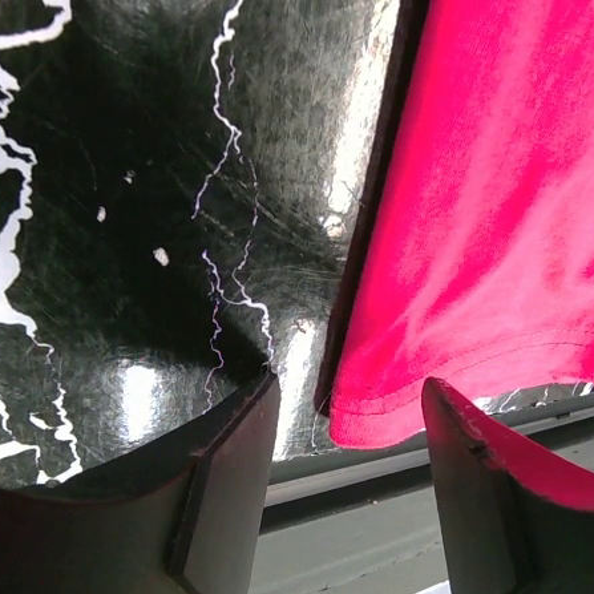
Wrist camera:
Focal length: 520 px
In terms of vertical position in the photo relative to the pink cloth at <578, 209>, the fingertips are further down.
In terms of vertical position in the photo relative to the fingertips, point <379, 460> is further down.
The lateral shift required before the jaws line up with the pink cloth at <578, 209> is 6.9cm right.
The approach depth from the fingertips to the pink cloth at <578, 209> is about 4.4cm.
